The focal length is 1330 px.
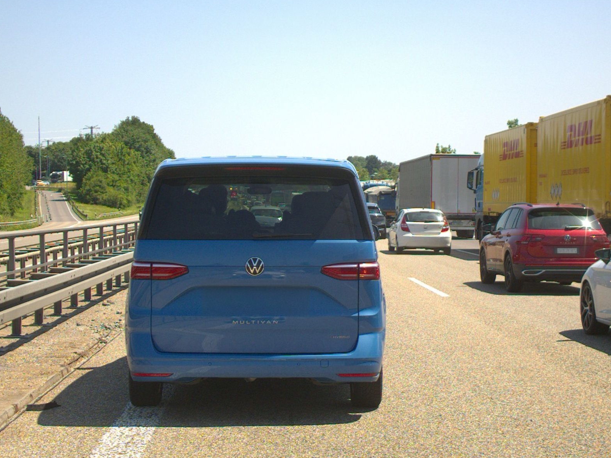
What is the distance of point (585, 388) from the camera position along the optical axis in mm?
11211

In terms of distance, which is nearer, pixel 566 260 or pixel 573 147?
pixel 566 260

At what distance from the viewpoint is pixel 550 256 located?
23452 mm

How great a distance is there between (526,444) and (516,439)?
206 millimetres

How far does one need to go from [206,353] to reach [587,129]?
25016mm

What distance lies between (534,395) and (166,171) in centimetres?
358

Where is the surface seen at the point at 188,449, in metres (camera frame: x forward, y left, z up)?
(8.30, 0.73, -1.37)

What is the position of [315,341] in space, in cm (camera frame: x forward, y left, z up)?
(919, -7, -78)

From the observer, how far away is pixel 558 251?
76.9 ft

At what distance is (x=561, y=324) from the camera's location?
17.3 meters

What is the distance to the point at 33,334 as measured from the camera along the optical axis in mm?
14317

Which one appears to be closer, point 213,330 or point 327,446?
point 327,446

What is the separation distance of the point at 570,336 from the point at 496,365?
323 cm

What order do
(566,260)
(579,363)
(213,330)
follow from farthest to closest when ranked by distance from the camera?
(566,260), (579,363), (213,330)

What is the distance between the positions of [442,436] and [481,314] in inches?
400

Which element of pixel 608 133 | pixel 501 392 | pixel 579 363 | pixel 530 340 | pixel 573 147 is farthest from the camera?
pixel 573 147

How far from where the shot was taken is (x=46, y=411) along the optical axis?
31.9 ft

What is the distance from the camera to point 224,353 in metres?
9.16

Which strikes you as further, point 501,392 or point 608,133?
point 608,133

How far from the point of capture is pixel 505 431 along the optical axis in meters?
9.09

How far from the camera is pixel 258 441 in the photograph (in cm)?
878

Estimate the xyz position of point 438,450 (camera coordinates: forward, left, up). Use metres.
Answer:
(8.31, -0.83, -1.37)

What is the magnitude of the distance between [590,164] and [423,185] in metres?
37.1
